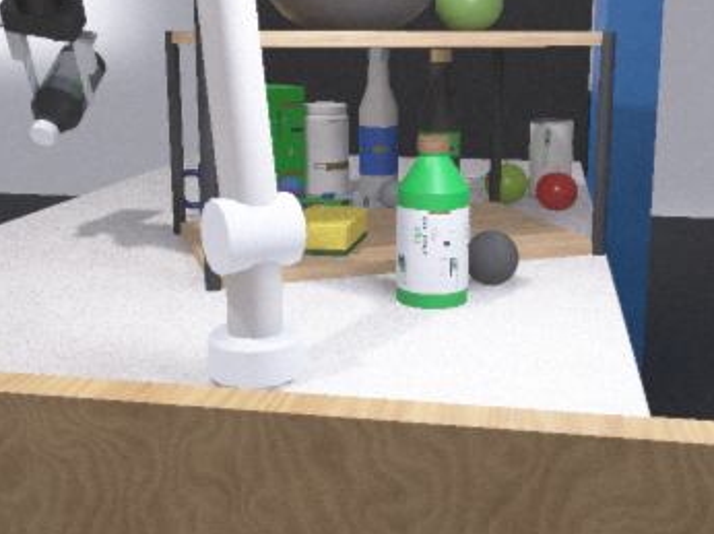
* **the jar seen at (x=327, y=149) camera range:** 1383mm
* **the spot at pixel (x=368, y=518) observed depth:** 353mm
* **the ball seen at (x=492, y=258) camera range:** 891mm
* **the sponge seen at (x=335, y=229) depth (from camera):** 976mm
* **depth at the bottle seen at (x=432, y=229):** 827mm
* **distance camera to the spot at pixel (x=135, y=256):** 1050mm
